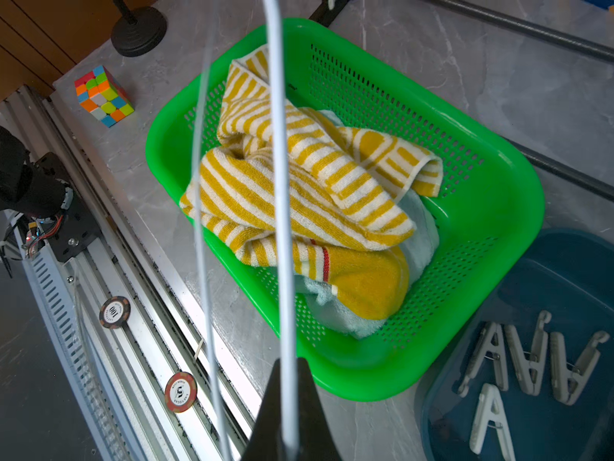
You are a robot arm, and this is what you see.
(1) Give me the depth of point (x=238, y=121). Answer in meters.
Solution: roughly 0.249 meters
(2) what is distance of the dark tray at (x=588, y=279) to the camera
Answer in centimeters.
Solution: roughly 28.4 centimeters
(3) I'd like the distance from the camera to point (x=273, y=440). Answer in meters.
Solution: roughly 0.063 meters
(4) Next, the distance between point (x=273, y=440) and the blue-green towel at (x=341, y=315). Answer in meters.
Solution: roughly 0.239 meters
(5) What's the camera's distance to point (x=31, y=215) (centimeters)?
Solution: roughly 36.0 centimeters
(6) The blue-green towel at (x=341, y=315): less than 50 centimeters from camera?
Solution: yes
